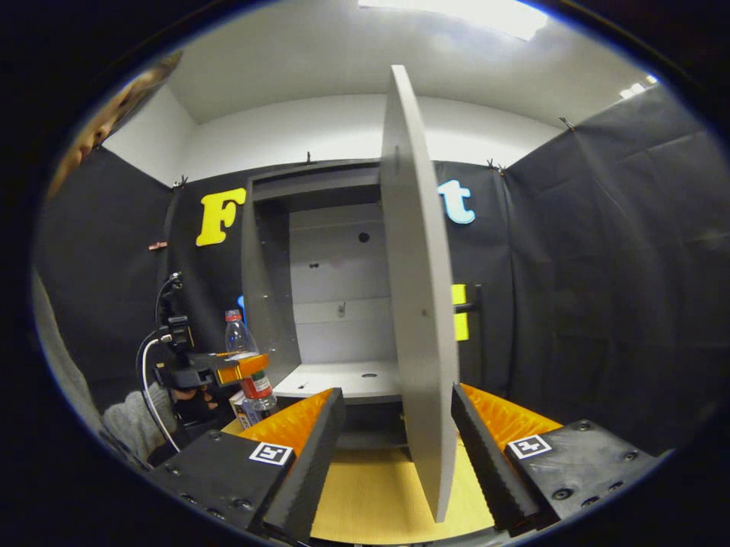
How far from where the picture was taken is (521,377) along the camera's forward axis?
962 millimetres

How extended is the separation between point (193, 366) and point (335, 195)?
1.961ft

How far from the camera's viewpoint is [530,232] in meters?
0.992

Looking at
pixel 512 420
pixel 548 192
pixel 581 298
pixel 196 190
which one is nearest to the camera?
pixel 512 420

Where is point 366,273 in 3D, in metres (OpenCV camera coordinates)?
(0.003, -0.001, 0.820)

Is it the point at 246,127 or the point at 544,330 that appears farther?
the point at 246,127

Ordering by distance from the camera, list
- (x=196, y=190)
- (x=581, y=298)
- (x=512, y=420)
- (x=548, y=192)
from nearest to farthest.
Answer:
(x=512, y=420) < (x=581, y=298) < (x=548, y=192) < (x=196, y=190)

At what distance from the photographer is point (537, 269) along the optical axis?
0.947 m

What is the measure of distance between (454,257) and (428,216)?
99.0cm

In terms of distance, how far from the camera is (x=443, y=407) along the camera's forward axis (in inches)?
6.23

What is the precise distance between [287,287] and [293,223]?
0.265m

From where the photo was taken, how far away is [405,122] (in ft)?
0.674

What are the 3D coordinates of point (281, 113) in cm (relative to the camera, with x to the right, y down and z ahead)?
(-57.4, -116.3, 118.2)

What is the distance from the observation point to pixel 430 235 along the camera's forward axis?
0.569ft

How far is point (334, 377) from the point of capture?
635 mm

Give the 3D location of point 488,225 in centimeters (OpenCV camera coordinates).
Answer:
(63.5, -29.1, 112.6)

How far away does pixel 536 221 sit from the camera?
95.0cm

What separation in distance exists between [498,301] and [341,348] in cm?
80.7

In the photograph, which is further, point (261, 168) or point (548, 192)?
point (261, 168)

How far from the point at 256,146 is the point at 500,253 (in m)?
1.513

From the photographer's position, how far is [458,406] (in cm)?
11.0

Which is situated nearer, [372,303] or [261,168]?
[372,303]

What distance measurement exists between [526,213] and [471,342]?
0.794m
